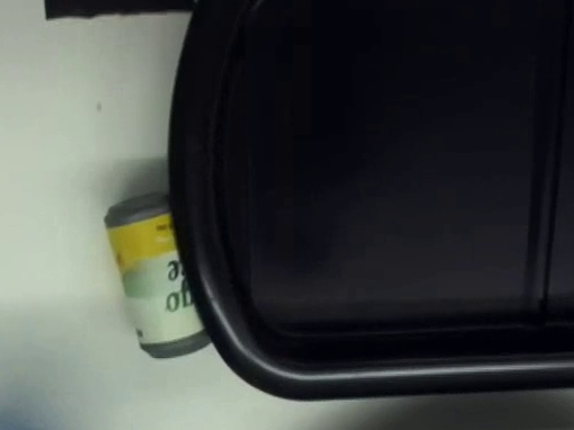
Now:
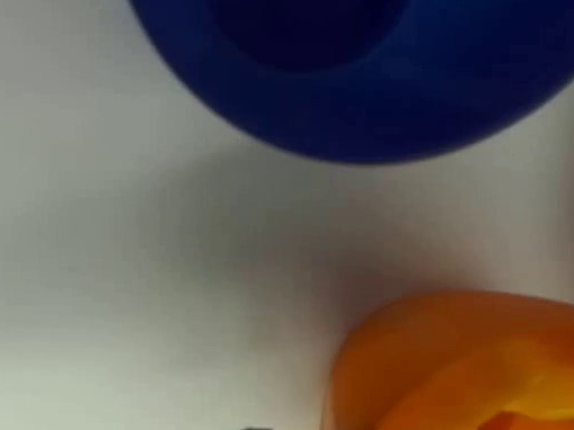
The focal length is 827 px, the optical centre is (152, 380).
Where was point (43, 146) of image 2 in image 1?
out of view
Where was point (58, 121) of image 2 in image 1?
out of view
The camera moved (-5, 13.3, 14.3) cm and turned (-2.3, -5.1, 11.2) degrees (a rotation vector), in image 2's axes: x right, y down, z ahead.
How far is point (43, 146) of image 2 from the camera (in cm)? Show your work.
Match in image 1: out of view, so can't triangulate
Estimated depth ≈ 20.3 cm
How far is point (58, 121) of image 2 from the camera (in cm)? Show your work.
Match in image 1: out of view, so can't triangulate
Estimated depth ≈ 20.1 cm
